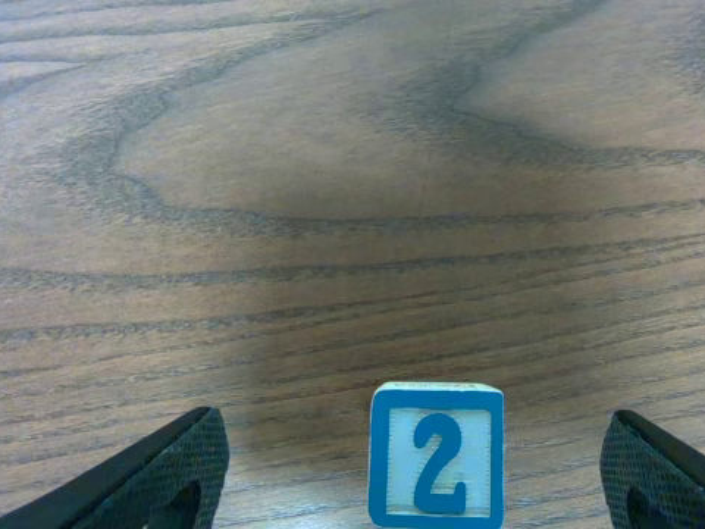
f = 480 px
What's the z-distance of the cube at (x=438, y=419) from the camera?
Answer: 10.6 centimetres
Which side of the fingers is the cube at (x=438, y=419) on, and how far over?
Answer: 0.7 centimetres right
